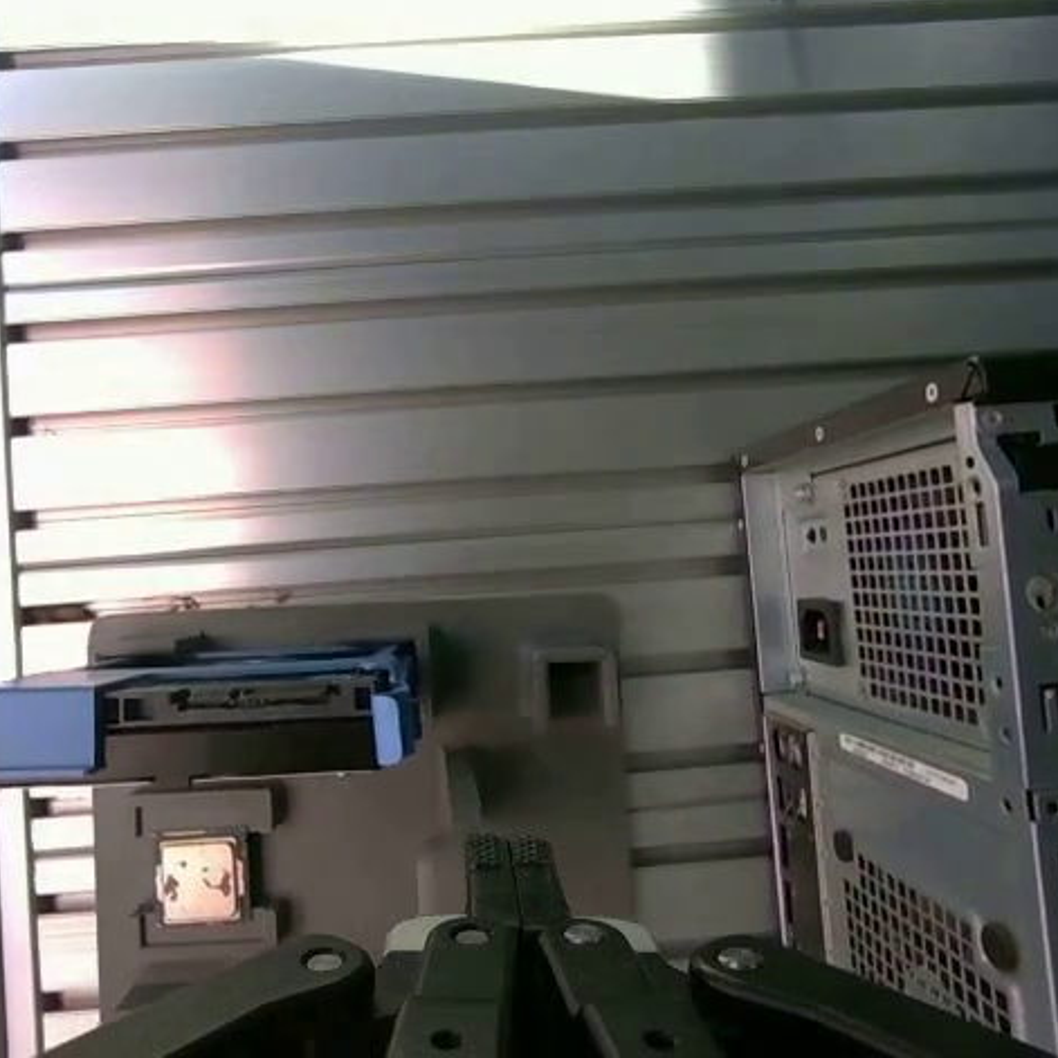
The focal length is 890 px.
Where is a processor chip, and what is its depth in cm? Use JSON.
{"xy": [201, 868], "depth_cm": 34.7}
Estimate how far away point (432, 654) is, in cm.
36.4
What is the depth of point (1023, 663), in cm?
20.4
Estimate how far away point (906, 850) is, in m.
0.26
